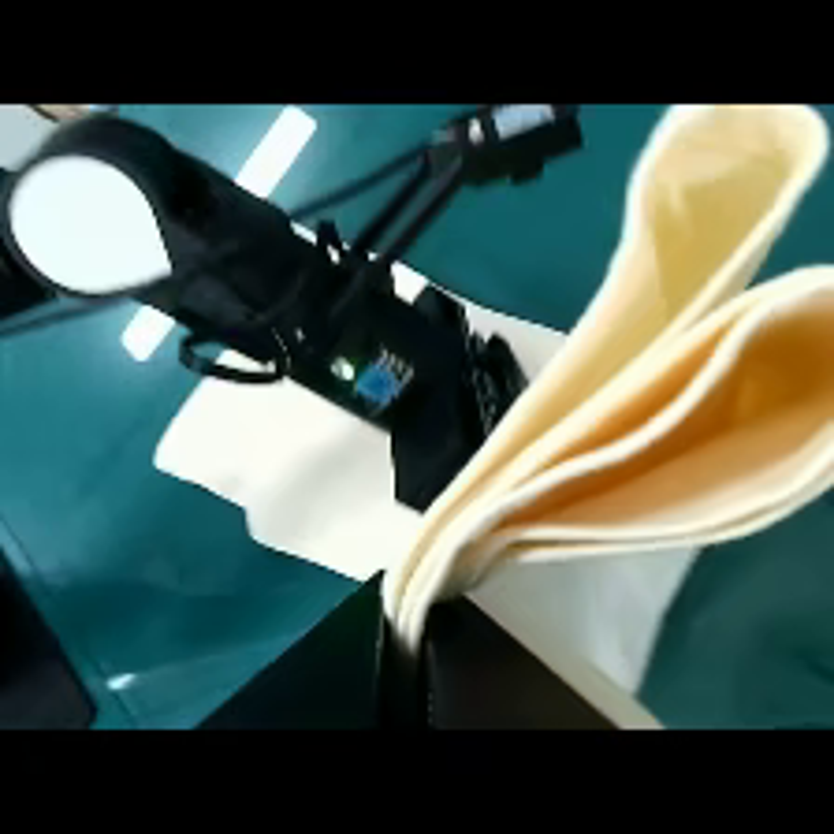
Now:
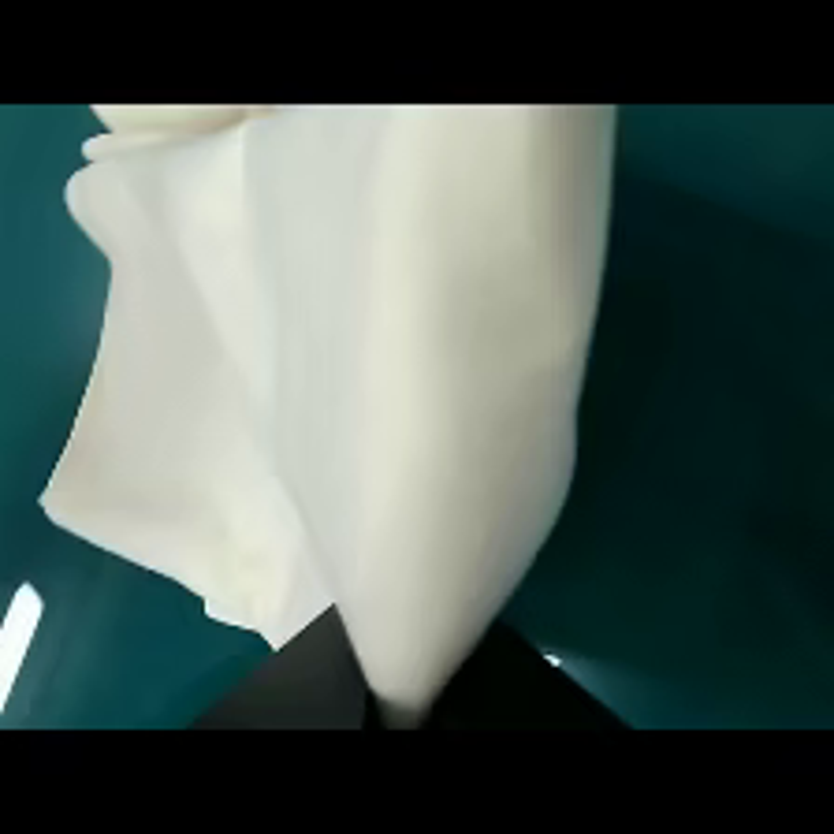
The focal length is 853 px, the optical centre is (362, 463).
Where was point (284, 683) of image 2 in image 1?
on the gripper
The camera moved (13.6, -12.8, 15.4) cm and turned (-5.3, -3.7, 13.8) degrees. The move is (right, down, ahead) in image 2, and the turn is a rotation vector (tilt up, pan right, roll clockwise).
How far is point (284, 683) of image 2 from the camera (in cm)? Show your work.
Same point in image 1: it moves with the camera, so can't triangulate
Estimated depth ≈ 11.6 cm
